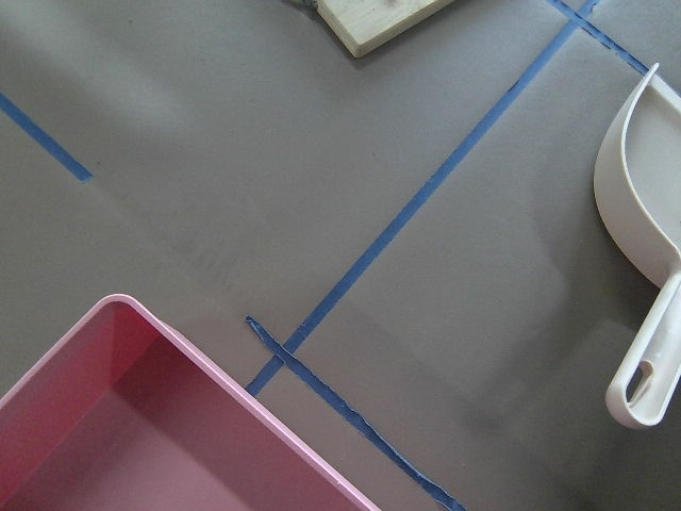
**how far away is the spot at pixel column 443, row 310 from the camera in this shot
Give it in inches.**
About 15.2 in.

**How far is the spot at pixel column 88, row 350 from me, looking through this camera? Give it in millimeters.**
Looks like 292 mm.

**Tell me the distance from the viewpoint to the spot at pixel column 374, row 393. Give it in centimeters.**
Roughly 36.8 cm from the viewpoint.

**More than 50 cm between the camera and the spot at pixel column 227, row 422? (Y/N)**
N.

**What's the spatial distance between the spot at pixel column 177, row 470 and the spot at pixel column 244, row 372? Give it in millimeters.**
Estimated: 79 mm.

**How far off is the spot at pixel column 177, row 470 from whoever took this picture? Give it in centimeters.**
About 34.4 cm from the camera.

